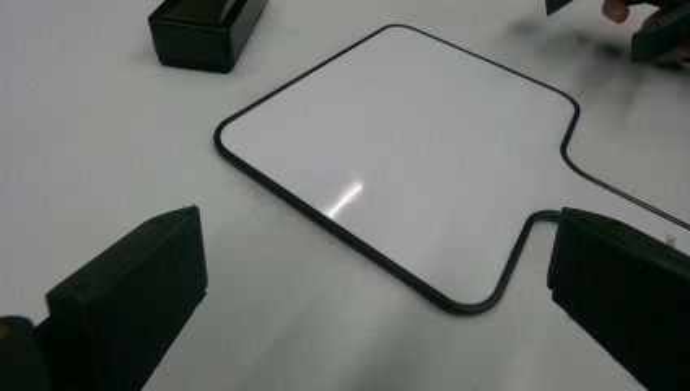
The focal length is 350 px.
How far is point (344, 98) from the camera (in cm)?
22.2
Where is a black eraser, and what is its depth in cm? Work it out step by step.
Pixel: (202, 28)
Opposite edges: (152, 36), (248, 36)
Apparent size = 248 - 152 = 96 px
True size ~ 6.0 cm
Depth = focal length * true size / apparent size = 350 * 6.0 / 96 = 21.9 cm
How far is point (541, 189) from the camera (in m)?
0.19
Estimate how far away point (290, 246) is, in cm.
15.3
